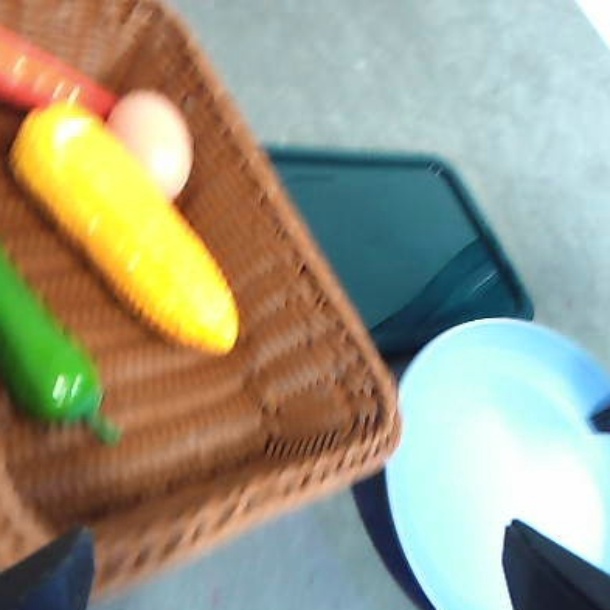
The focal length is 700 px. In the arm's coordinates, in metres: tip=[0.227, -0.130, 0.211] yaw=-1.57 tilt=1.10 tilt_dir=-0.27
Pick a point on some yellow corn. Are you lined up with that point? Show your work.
Yellow corn: at (128, 225)
Where the gripper would land if lowered straight down: below the image
Error right in the image ~ -0.027 m
Error up in the image ~ 0.197 m
Image right, in the arm's axes = (cos(yaw), sin(yaw)) = (cos(-1.57), sin(-1.57)) = (0.001, -1.000)
Image up, in the arm's axes = (-sin(yaw), cos(yaw)) = (1.000, 0.001)
Move = error right * image right + error up * image up = -0.027 * (0.001, -1.000) + 0.197 * (1.000, 0.001) = (0.197, 0.027) m
Goal = tip + move = (0.227, -0.130) + (0.197, 0.027) = (0.424, -0.103) m
Length of the move = sqrt(0.197**2 + 0.027**2) = 0.199 m
Lined up (within 0.02 m)? 0.199 >= 0.02, so no
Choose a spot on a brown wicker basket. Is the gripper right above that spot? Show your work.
Brown wicker basket: at (314, 443)
Where the gripper would land if lowered straight down: below the image
Error right in the image ~ 0.084 m
Error up in the image ~ 0.131 m
Image right, in the arm's axes = (cos(yaw), sin(yaw)) = (cos(-1.57), sin(-1.57)) = (0.001, -1.000)
Image up, in the arm's axes = (-sin(yaw), cos(yaw)) = (1.000, 0.001)
Move = error right * image right + error up * image up = 0.084 * (0.001, -1.000) + 0.131 * (1.000, 0.001) = (0.131, -0.084) m
Goal = tip + move = (0.227, -0.130) + (0.131, -0.084) = (0.358, -0.214) m
Length of the move = sqrt(0.131**2 + (-0.084)**2) = 0.156 m
Lined up (within 0.02 m)? 0.156 >= 0.02, so no
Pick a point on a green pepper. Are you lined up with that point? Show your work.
Green pepper: at (11, 295)
Where the gripper would land if lowered straight down: below the image
Error right in the image ~ -0.063 m
Error up in the image ~ 0.149 m
Image right, in the arm's axes = (cos(yaw), sin(yaw)) = (cos(-1.57), sin(-1.57)) = (0.001, -1.000)
Image up, in the arm's axes = (-sin(yaw), cos(yaw)) = (1.000, 0.001)
Move = error right * image right + error up * image up = -0.063 * (0.001, -1.000) + 0.149 * (1.000, 0.001) = (0.149, 0.063) m
Goal = tip + move = (0.227, -0.130) + (0.149, 0.063) = (0.376, -0.067) m
Length of the move = sqrt(0.149**2 + 0.063**2) = 0.162 m
Lined up (within 0.02 m)? 0.162 >= 0.02, so no
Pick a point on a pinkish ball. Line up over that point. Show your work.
Pinkish ball: at (152, 140)
Where the gripper would land if lowered straight down: below the image
Error right in the image ~ -0.024 m
Error up in the image ~ 0.265 m
Image right, in the arm's axes = (cos(yaw), sin(yaw)) = (cos(-1.57), sin(-1.57)) = (0.001, -1.000)
Image up, in the arm's axes = (-sin(yaw), cos(yaw)) = (1.000, 0.001)
Move = error right * image right + error up * image up = -0.024 * (0.001, -1.000) + 0.265 * (1.000, 0.001) = (0.265, 0.024) m
Goal = tip + move = (0.227, -0.130) + (0.265, 0.024) = (0.492, -0.106) m
Length of the move = sqrt(0.265**2 + 0.024**2) = 0.266 m
Already lined up (within 0.02 m)? 0.266 >= 0.02, so no
